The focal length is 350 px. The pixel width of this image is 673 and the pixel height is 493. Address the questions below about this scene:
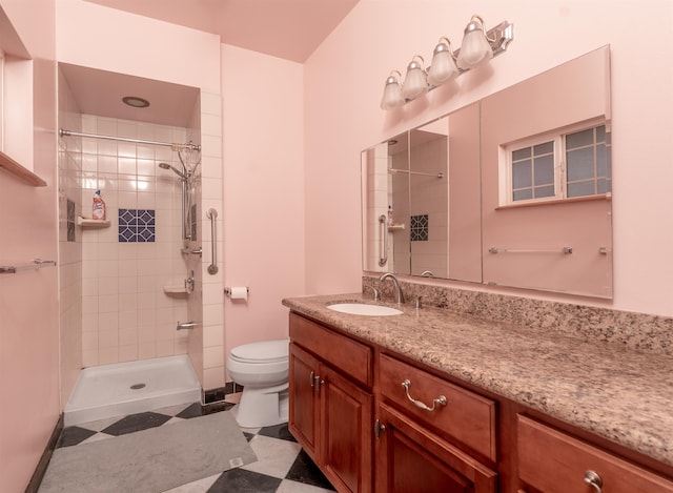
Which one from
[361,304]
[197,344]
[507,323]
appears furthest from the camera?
[197,344]

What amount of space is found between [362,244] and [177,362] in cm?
213

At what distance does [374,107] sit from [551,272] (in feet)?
4.42

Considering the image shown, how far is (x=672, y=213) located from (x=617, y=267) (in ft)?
0.60

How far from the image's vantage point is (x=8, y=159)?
1159 millimetres

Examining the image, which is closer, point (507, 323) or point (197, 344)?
point (507, 323)

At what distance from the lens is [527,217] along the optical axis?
121 centimetres

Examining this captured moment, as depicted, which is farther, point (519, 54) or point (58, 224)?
point (58, 224)

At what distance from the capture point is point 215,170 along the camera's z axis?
246 centimetres

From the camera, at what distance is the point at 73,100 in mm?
2566

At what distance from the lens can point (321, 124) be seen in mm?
2598

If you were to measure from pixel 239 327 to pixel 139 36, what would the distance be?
209 cm

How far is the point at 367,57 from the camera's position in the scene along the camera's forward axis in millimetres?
2064

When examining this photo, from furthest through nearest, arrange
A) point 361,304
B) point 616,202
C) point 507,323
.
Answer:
point 361,304 > point 507,323 > point 616,202

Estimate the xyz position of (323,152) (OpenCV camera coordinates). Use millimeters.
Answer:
(-97, -694, 2570)

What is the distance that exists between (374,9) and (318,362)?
6.38ft

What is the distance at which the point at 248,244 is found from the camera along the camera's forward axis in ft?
8.71

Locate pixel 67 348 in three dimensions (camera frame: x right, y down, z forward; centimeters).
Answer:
(-176, 67, 227)

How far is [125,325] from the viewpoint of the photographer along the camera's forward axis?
119 inches

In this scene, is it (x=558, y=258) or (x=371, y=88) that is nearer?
(x=558, y=258)

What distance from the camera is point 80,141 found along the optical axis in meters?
2.83

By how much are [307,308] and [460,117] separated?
1048 mm

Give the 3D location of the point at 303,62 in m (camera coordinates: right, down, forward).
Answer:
(-0.27, -1.52, 2.86)
